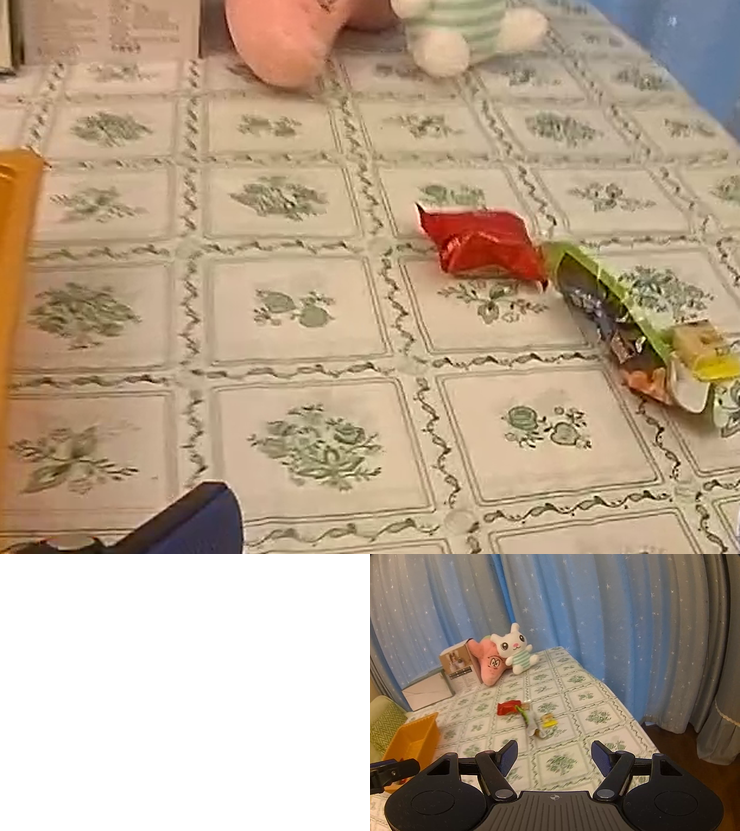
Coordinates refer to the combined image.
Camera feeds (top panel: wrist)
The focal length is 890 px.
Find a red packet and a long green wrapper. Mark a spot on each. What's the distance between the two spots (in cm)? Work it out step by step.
Red packet: at (479, 241), depth ≈ 44.3 cm
Long green wrapper: at (616, 320), depth ≈ 41.4 cm
Gap across the image ≈ 7.5 cm
Depth gap = 44.3 - 41.4 = 2.9 cm
Straight-line distance = sqrt(gap across the image^2 + depth gap^2) = sqrt(7.5^2 + 2.9^2) = 8.0 cm
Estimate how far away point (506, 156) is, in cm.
56.2
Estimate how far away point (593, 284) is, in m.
0.422
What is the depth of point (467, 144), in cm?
56.5
